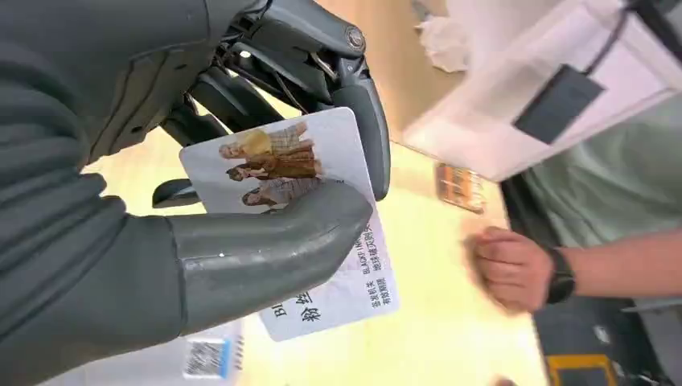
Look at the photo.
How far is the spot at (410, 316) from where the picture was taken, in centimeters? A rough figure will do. 35 cm
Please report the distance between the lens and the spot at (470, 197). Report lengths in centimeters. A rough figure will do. 49 cm
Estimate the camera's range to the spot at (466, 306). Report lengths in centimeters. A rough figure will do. 40 cm
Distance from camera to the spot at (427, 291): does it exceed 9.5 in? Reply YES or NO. YES
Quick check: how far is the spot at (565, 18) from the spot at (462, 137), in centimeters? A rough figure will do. 17 cm
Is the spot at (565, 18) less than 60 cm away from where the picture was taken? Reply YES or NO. YES
